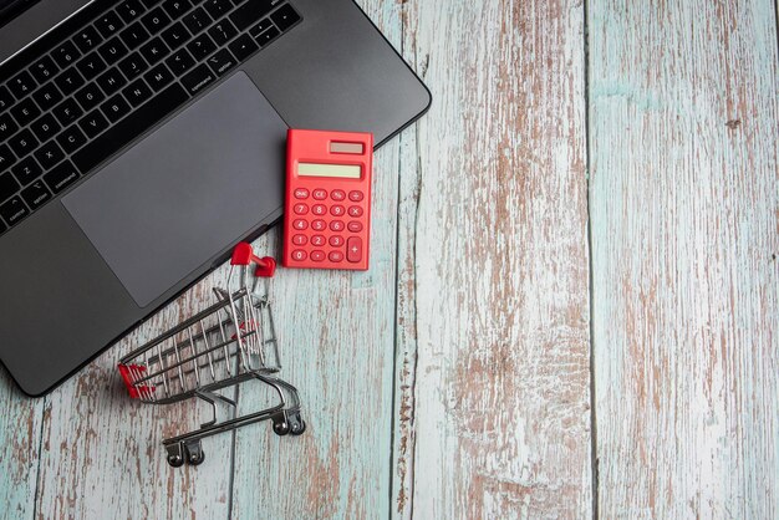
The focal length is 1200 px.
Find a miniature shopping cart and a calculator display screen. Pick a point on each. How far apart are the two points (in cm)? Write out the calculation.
Miniature shopping cart: at (218, 360), depth ≈ 83.5 cm
Calculator display screen: at (330, 171), depth ≈ 84.9 cm
Gap in the image plane ≈ 15.3 cm
Depth gap = 84.9 - 83.5 = 1.4 cm
Total distance = sqrt(gap in the image plane^2 + depth gap^2) = sqrt(15.3^2 + 1.4^2) = 15.4 cm
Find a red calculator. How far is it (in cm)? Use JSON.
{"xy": [327, 199], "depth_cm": 84.6}
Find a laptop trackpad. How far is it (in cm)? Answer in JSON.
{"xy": [184, 189], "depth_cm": 83.0}
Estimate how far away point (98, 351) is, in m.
0.819
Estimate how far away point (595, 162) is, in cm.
88.3
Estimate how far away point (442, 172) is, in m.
0.877
